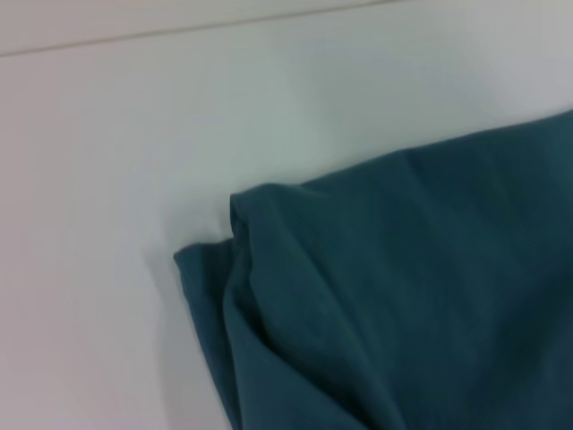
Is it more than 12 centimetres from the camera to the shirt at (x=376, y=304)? Yes.
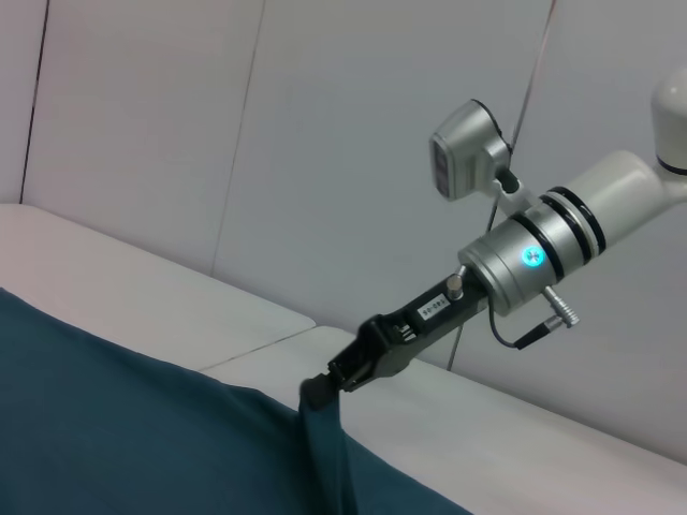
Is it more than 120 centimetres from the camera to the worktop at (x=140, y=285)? No.
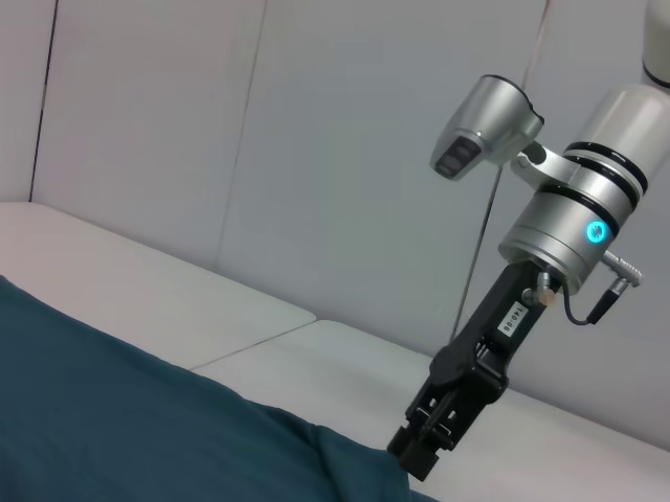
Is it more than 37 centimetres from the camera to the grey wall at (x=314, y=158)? Yes.
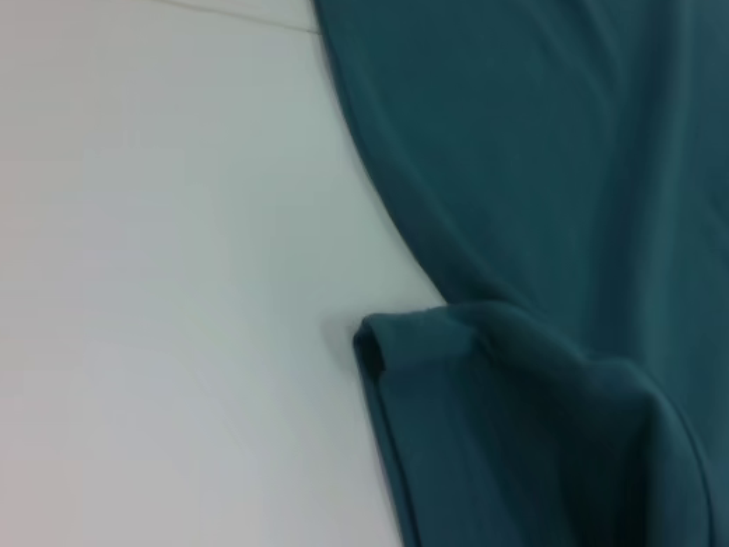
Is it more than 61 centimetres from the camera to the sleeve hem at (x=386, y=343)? No.
